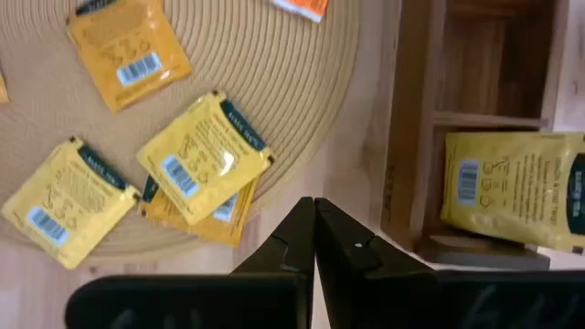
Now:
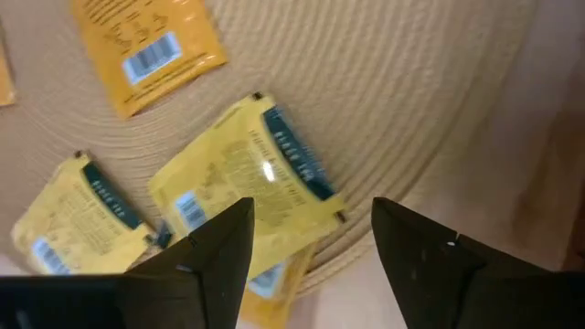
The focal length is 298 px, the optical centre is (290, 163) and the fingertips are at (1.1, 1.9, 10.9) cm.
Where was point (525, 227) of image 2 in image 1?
[367, 158]
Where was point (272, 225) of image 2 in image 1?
[229, 170]
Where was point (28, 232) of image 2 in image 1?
[22, 205]
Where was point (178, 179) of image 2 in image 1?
[163, 147]
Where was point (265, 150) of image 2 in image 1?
[222, 123]
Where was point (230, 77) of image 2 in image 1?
[195, 82]
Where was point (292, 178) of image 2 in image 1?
[241, 139]
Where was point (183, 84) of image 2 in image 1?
[161, 87]
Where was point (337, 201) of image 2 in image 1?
[268, 150]
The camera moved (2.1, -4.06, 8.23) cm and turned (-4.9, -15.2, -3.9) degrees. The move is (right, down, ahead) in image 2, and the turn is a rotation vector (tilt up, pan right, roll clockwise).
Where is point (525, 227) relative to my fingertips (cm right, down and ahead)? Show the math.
Match in image 1: (367, 158)
Lens distortion: small
Without the rotation = (367, 158) rotated by (4.9, 15.2, 3.9) degrees = (462, 139)
Shift in y = 139 - 227 = -88 px
Pixels from centre = 139 - 163 = -24 px
Depth = (focal length * move down - pixels from centre * move ahead) / shift = (298 * (-4.06) - (-24) * 8.23) / (-88) = (-1209.88 - (-197.52)) / (-88) = -1012.36 / (-88) = 11.5 cm
Right of the camera = (x - centre x) * depth / focal length = (525 - 290) * 11.5 / 298 = 9.1 cm
Down from the camera = (y - centre y) * depth / focal length = (227 - 163) * 11.5 / 298 = 2.5 cm
Offset = (right, down, depth) - fingertips = (9.1, 2.5, 11.5) - (1.1, 1.9, 10.9) = (8.0, 0.6, 0.6) cm
Between the fingers? no
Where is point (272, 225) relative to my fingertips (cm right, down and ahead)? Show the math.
Match in image 1: (229, 170)
Lens distortion: small
Without the rotation = (229, 170) rotated by (4.9, 15.2, 3.9) degrees = (309, 143)
Shift in y = 143 - 225 = -82 px
Pixels from centre = 143 - 163 = -20 px
Depth = (focal length * move down - pixels from centre * move ahead) / shift = (298 * (-4.06) - (-20) * 8.23) / (-82) = (-1209.88 - (-164.6)) / (-82) = -1045.28 / (-82) = 12.7 cm
Right of the camera = (x - centre x) * depth / focal length = (272 - 290) * 12.7 / 298 = -0.8 cm
Down from the camera = (y - centre y) * depth / focal length = (225 - 163) * 12.7 / 298 = 2.6 cm
Offset = (right, down, depth) - fingertips = (-0.8, 2.6, 12.7) - (1.1, 1.9, 10.9) = (-1.9, 0.7, 1.8) cm
Between the fingers? maybe
